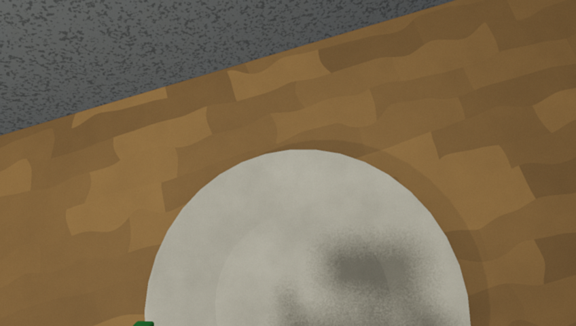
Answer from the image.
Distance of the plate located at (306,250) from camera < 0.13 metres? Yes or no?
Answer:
no
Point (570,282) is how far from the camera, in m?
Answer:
The distance between the camera and point (570,282) comes out to 0.29 metres.
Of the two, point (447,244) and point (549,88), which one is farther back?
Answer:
Comparing point (447,244) with point (549,88), the object at greater depth is point (549,88).
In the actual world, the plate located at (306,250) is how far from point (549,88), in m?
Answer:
The actual distance between the plate located at (306,250) and point (549,88) is close to 0.27 metres.
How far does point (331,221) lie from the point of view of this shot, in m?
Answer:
The image puts point (331,221) at a depth of 0.32 metres.
